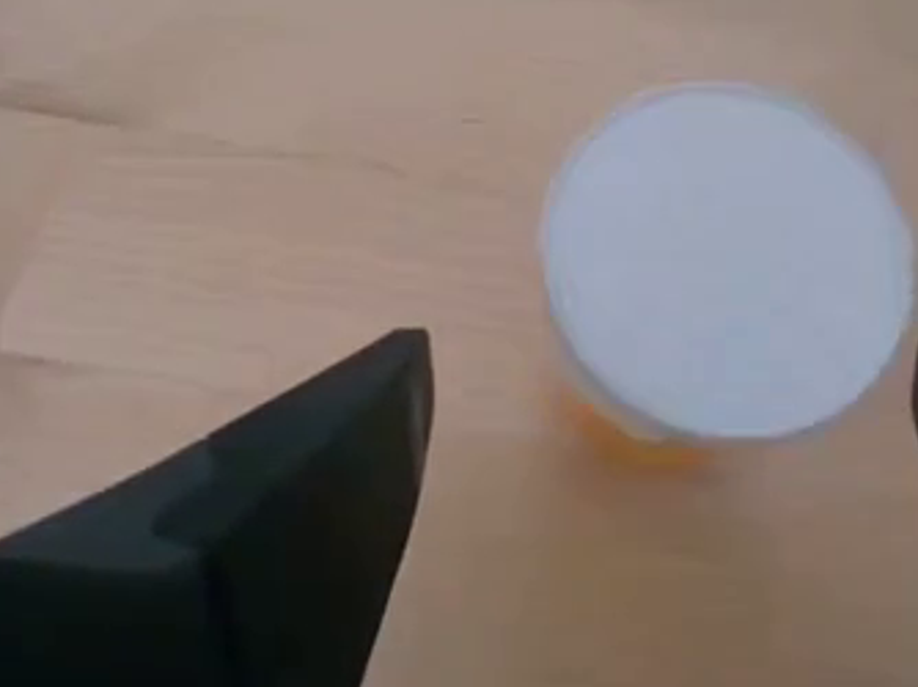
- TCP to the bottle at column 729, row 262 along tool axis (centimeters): 1
